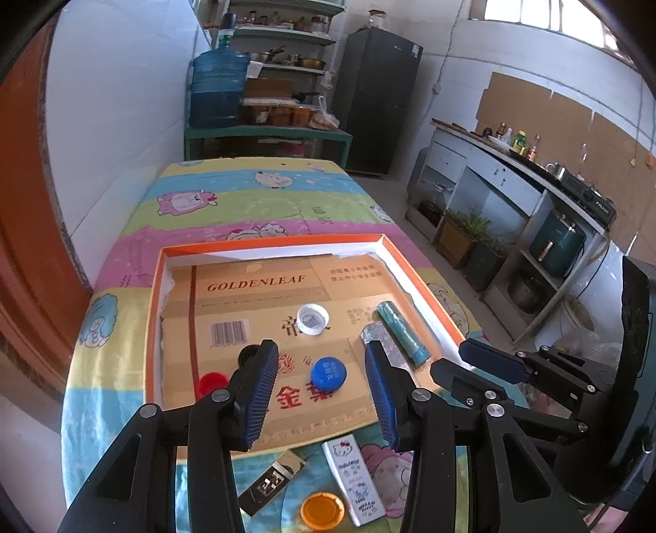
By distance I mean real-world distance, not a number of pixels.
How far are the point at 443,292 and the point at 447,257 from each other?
122.0 cm

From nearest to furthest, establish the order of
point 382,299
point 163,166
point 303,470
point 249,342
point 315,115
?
1. point 303,470
2. point 249,342
3. point 382,299
4. point 163,166
5. point 315,115

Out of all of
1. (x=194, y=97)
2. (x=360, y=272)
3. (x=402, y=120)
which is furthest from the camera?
(x=402, y=120)

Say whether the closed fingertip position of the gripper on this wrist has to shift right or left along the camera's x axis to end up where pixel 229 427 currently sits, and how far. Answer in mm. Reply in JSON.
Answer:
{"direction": "left", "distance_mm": 29}

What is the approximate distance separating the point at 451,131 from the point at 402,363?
147.6 centimetres

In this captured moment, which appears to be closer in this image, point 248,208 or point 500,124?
point 248,208

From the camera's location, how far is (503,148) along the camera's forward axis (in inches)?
34.54

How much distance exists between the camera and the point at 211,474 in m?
0.04

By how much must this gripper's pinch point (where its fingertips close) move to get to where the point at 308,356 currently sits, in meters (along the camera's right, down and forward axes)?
(-0.013, 0.035, 0.095)

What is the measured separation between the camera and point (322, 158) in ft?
7.73

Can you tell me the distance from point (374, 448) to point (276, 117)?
4.210 ft

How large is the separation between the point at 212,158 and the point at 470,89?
2.13 metres

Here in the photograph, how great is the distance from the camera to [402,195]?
6.952 feet

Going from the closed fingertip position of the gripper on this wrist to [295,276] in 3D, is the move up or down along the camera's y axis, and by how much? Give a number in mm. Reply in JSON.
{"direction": "up", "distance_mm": 40}

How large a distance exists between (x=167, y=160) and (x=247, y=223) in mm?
537

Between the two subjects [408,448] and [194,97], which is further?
[194,97]

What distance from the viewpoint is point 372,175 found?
7.786 feet

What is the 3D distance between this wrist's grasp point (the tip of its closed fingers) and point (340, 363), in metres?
0.09

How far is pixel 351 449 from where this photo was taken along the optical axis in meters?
0.16

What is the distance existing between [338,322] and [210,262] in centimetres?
16.8

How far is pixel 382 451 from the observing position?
6.75 inches

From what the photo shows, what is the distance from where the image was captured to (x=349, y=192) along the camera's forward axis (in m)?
0.55

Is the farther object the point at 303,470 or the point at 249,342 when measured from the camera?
the point at 249,342

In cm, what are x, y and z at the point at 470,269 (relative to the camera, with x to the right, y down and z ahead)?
(83.4, -6.8, 126.9)

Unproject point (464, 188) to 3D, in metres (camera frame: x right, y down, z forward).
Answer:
(0.841, -0.551, 1.266)

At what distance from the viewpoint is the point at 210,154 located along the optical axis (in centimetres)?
155.4

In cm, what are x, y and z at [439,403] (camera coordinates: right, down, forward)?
(3.9, 4.1, 7.1)
